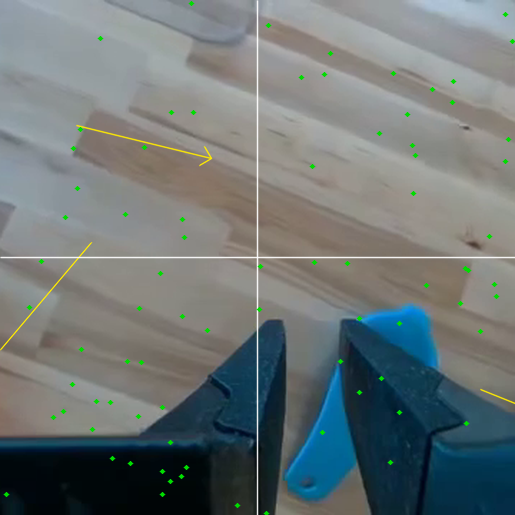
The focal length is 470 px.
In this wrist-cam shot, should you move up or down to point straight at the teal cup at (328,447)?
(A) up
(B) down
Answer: (B)
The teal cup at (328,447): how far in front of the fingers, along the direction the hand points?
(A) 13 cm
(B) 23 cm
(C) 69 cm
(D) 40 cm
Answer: (A)
